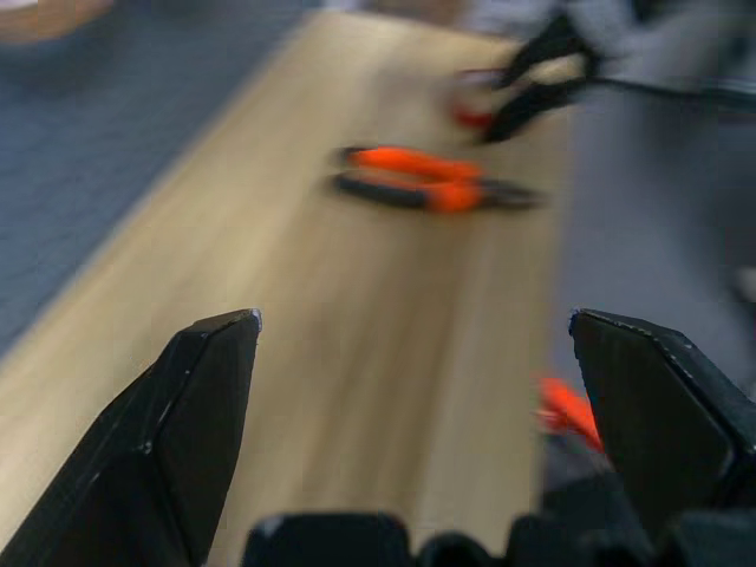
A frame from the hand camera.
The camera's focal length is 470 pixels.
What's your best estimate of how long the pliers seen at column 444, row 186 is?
Maybe 0.137m.
